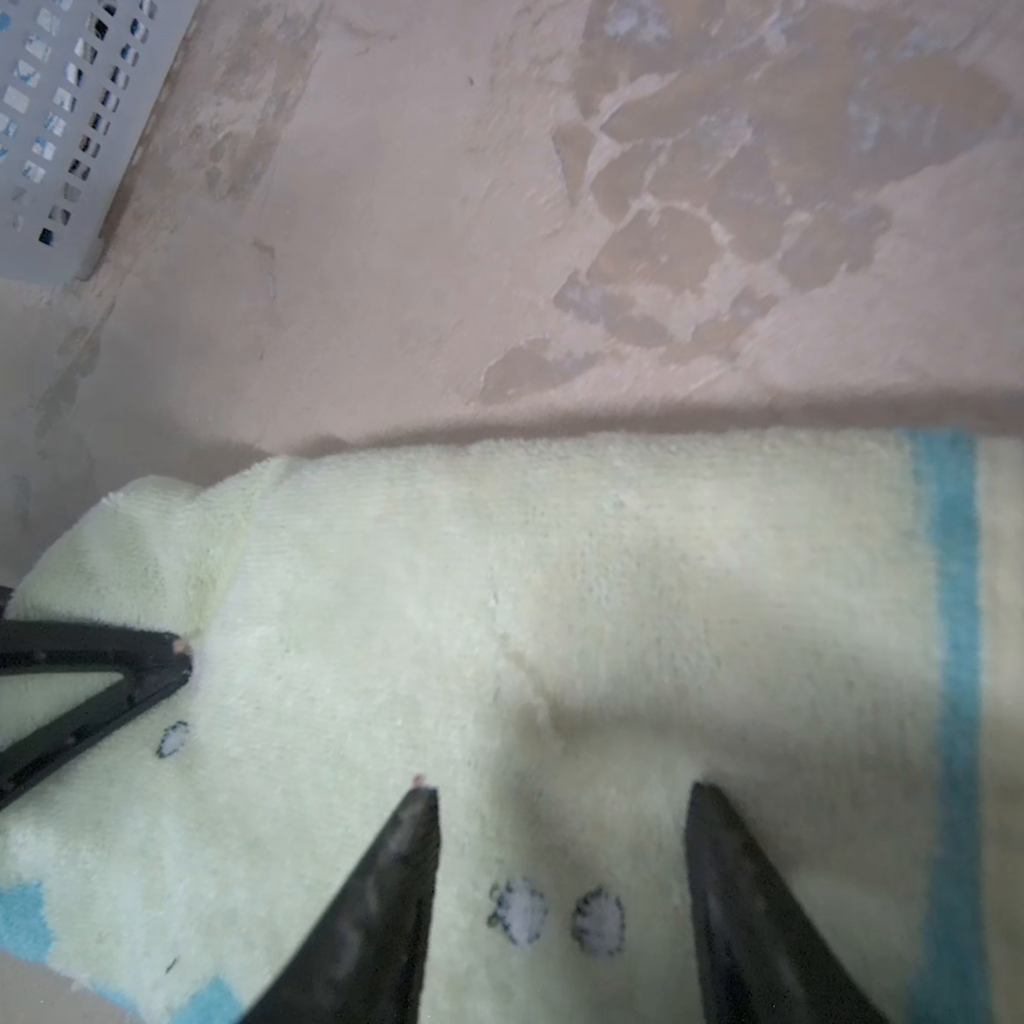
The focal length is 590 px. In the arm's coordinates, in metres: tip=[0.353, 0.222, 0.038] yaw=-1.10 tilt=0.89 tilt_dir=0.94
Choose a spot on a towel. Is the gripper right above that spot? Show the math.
Towel: pixel (596, 591)
Where the gripper would land: (581, 818)
Error right in the image ≈ 0.006 m
Error up in the image ≈ 0.035 m
Image right, in the arm's axes = (cos(yaw), sin(yaw)) = (cos(-1.10), sin(-1.10)) = (0.454, -0.891)
Image up, in the arm's axes = (-sin(yaw), cos(yaw)) = (0.891, 0.454)
Move = error right × image right + error up × image up = 0.006 × (0.454, -0.891) + 0.035 × (0.891, 0.454) = (0.034, 0.011) m
Target = tip + move = (0.353, 0.222) + (0.034, 0.011) = (0.387, 0.233) m
Distance to move = √(0.034² + 0.011²) = 0.036 m
Lined up (within 0.02 m)? 0.036 ≥ 0.02, so no
